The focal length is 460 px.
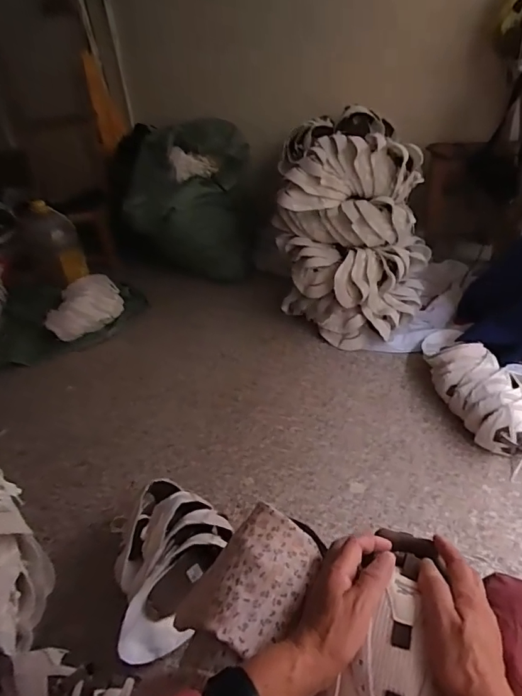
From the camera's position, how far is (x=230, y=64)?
79.12 inches

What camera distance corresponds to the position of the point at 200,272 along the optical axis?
179.2cm

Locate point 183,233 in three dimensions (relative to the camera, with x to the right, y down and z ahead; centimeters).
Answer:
(-28.9, -43.1, 174.3)

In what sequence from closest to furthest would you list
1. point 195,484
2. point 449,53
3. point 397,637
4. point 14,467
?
point 397,637 → point 195,484 → point 14,467 → point 449,53

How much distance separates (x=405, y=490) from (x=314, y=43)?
179.8cm

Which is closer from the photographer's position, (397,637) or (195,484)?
(397,637)

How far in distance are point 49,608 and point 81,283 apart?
3.028 feet

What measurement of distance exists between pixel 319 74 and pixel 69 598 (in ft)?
6.709

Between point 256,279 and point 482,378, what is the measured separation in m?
0.961

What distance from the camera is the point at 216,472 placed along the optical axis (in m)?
1.097

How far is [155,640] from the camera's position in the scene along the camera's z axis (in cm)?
79.9

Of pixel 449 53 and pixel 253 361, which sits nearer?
pixel 253 361

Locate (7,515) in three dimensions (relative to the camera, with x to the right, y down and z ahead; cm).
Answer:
(-35.3, 23.3, 64.7)

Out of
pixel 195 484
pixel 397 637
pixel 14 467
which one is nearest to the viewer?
pixel 397 637

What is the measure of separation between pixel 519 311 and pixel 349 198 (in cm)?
56.5

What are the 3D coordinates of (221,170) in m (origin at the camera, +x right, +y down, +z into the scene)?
(-0.152, -0.682, 1.790)

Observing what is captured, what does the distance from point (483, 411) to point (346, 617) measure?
0.805 meters

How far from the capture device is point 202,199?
1.753 m

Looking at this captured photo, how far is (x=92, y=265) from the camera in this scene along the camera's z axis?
1883mm

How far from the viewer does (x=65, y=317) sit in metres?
1.420

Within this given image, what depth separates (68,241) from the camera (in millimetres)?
1625

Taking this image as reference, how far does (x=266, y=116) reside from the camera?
6.864ft

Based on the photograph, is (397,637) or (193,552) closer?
(397,637)
